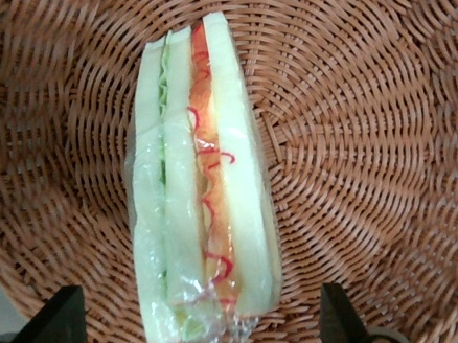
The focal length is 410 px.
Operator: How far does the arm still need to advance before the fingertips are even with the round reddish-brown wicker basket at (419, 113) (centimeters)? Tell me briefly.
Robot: Around 8 cm to go.
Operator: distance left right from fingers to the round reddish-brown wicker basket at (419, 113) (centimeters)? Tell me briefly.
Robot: 11 cm right.
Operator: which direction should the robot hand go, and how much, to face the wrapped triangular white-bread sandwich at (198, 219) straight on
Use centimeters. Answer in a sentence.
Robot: You'd go 1 cm left and 3 cm up.
